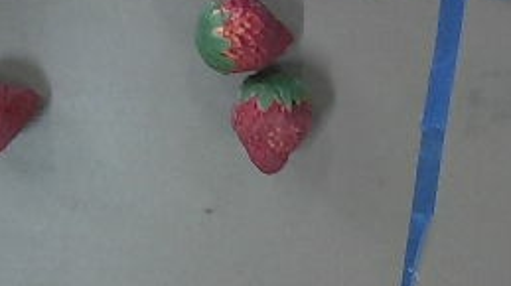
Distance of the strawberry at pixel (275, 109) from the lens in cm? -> ~35 cm
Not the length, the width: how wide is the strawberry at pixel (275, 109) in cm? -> ~3 cm
